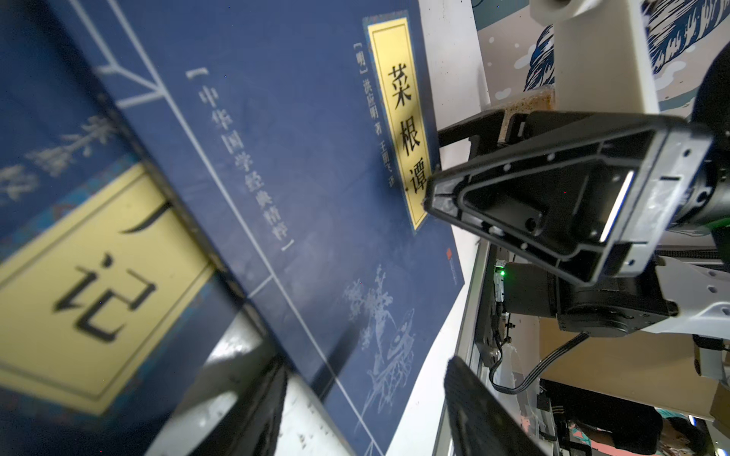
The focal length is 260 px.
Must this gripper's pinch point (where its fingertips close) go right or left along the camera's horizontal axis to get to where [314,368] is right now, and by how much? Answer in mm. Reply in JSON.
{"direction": "left", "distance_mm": 18}

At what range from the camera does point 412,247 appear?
0.467 ft

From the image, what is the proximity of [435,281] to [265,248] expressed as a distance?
128 mm

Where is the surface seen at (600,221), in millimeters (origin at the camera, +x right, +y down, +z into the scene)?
(93, 0, 101)

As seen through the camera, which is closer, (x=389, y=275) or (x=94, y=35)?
(x=94, y=35)

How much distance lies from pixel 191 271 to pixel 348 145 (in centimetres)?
6.3

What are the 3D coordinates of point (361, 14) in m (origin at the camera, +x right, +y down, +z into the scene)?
(-0.001, -0.079, 0.104)

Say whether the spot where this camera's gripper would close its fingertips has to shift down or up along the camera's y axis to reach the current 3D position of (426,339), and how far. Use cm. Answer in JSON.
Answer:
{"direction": "down", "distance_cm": 2.1}

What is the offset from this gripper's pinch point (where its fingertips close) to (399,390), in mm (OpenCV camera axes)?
(20, 37, 48)

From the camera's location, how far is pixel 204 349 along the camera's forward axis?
7.2 centimetres

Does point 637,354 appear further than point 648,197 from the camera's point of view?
Yes

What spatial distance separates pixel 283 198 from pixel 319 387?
6.7cm

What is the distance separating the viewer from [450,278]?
0.195 meters

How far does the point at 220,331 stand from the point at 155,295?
2.1 cm

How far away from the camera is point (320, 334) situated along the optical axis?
3.71 inches

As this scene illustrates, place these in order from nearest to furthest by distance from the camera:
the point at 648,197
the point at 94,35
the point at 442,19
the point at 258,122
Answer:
1. the point at 94,35
2. the point at 258,122
3. the point at 648,197
4. the point at 442,19

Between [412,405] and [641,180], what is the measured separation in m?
0.167

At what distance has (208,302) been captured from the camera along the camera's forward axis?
0.072 meters

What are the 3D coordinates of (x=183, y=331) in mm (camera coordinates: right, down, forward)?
(-47, 27, 67)

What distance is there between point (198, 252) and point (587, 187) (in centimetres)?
13.8

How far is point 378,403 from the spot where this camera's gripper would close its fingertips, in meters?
0.047

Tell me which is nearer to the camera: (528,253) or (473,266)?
(528,253)

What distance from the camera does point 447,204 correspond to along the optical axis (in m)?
0.105

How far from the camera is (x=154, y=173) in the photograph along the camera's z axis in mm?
58

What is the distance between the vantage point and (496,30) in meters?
0.434

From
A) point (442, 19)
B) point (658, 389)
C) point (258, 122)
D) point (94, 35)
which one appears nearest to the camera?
point (94, 35)

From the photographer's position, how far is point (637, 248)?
0.104m
